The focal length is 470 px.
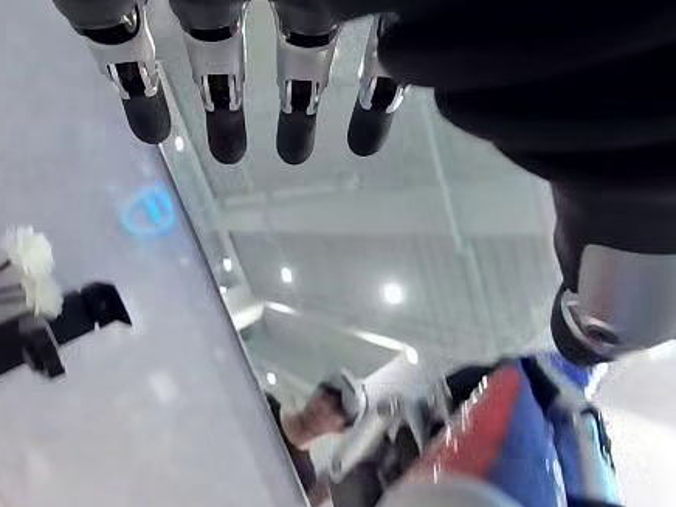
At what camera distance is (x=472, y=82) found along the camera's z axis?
6.5 centimetres

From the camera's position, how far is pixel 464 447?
0.135 metres

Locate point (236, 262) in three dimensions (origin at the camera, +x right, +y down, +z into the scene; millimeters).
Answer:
(-141, 12, 642)

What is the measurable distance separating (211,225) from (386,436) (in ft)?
1.474

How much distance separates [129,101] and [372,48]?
8.5 centimetres

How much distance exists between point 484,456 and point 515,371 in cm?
6.3

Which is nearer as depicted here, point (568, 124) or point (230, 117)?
point (568, 124)

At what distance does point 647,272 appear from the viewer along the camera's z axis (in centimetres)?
11.0

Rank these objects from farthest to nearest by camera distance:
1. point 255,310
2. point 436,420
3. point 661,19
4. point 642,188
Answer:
point 255,310
point 436,420
point 642,188
point 661,19

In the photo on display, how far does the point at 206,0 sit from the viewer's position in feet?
0.244

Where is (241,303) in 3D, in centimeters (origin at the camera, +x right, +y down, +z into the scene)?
(-13.6, 6.8, 65.0)

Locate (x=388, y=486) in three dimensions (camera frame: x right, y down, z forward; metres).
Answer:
(0.023, 0.108, 0.226)

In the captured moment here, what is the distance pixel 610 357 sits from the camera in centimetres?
15.7

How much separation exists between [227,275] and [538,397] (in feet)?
1.681

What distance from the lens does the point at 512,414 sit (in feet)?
0.485

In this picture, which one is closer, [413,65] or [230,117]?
[413,65]

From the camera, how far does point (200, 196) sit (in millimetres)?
614

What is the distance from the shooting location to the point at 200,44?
0.138 metres

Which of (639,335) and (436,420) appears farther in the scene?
(436,420)

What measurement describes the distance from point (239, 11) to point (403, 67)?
0.074 metres

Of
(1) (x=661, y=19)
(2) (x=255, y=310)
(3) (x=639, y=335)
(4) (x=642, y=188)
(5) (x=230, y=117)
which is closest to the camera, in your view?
(1) (x=661, y=19)

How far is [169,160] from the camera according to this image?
1.948ft
